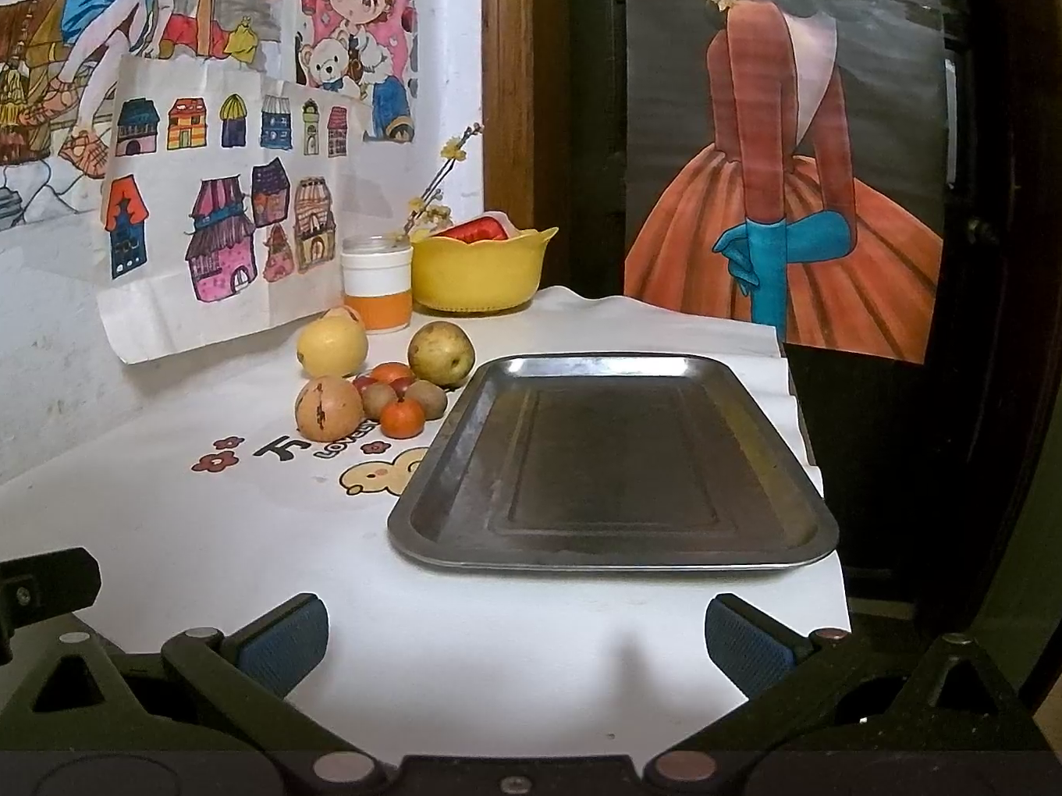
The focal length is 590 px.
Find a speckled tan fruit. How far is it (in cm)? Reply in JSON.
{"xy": [329, 408], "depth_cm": 35.3}
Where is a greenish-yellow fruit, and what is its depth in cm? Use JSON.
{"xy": [441, 353], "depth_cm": 43.4}
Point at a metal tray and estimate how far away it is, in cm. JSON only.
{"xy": [611, 545], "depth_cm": 25.7}
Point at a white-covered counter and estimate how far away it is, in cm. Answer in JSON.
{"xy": [197, 545], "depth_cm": 25.4}
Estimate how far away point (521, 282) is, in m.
0.69
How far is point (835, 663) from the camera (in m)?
0.07
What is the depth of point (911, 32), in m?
0.63
